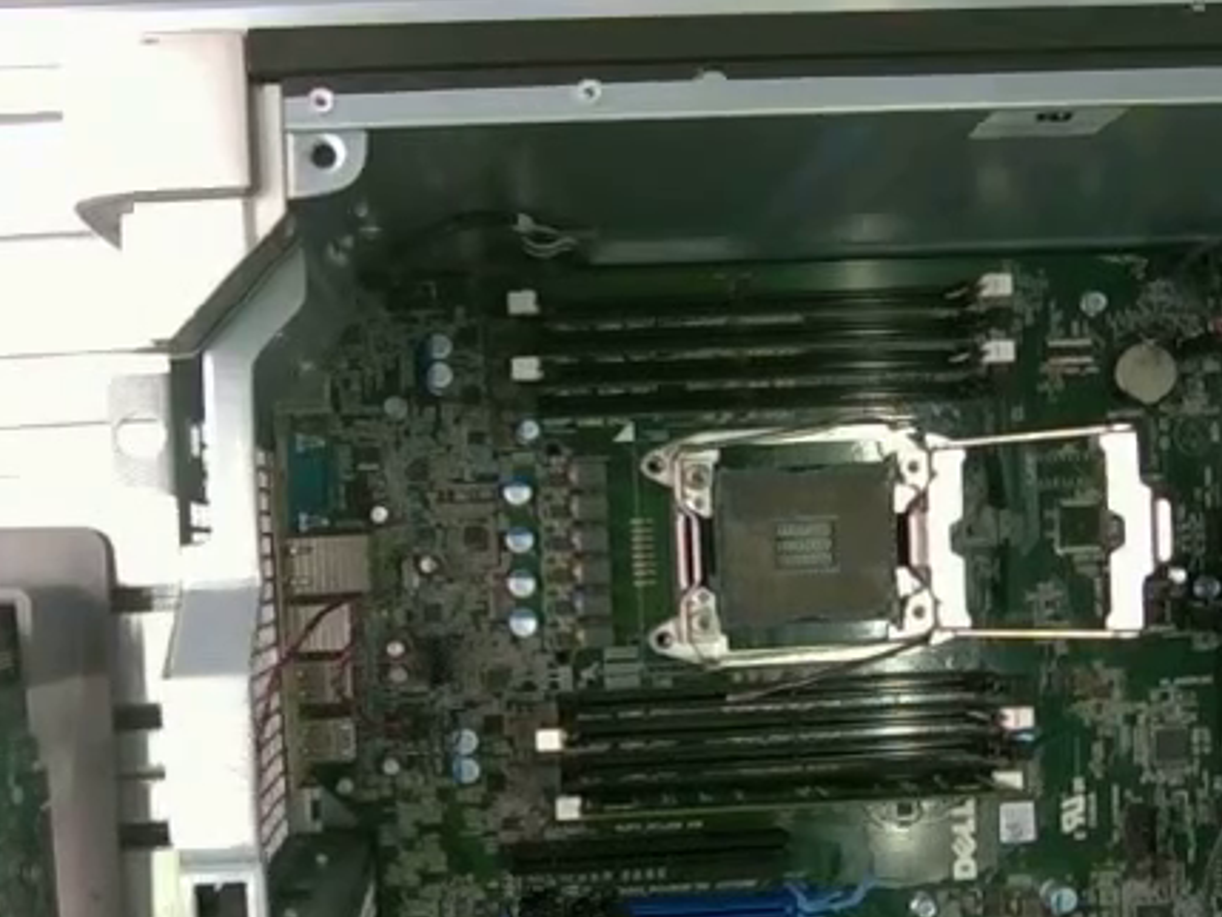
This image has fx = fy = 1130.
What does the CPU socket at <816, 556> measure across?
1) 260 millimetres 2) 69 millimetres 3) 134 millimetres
2
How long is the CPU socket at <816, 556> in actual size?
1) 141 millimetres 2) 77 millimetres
1
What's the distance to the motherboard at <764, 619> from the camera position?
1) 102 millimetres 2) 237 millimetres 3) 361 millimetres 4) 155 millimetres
3
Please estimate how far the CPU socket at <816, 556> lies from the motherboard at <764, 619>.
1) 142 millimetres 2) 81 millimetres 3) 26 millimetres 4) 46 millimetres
3
